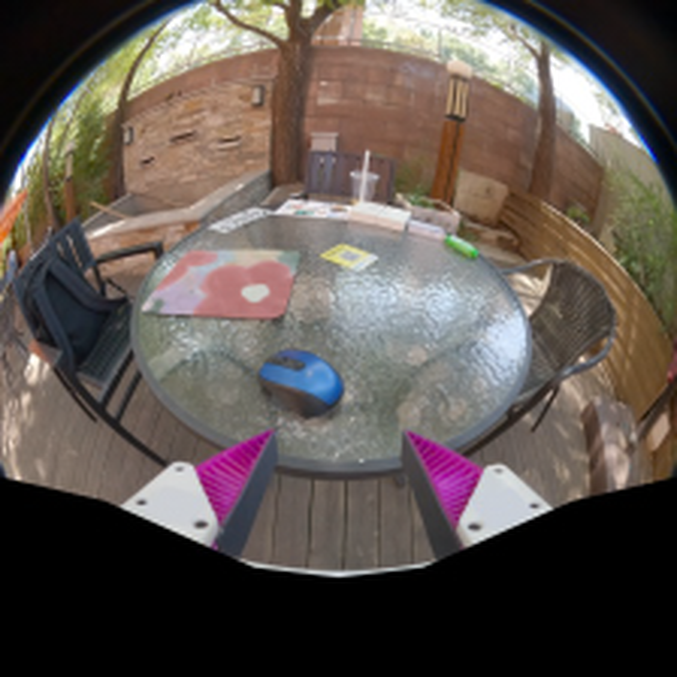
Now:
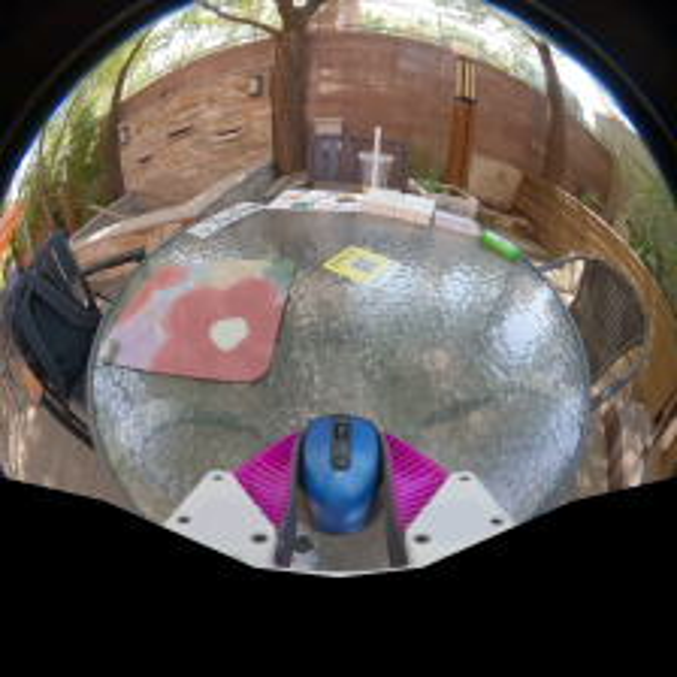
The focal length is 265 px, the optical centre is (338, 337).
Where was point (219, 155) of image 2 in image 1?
[218, 162]
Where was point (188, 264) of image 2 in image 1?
[216, 250]
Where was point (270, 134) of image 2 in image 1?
[269, 145]
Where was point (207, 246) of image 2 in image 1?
[228, 239]
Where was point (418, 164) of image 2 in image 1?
[407, 179]
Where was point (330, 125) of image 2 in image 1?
[326, 140]
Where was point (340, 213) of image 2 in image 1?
[333, 220]
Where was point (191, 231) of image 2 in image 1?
[213, 227]
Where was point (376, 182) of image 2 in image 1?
[363, 197]
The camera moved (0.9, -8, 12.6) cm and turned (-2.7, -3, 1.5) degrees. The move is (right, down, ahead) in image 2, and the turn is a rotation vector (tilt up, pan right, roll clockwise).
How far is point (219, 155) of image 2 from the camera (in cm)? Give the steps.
Same point in image 1: (218, 162)
Lens distortion: too large to triangulate
Depth by eye ≈ 247.6 cm
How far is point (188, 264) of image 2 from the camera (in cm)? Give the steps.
Same point in image 1: (216, 250)
Lens distortion: too large to triangulate
Depth by eye ≈ 37.0 cm
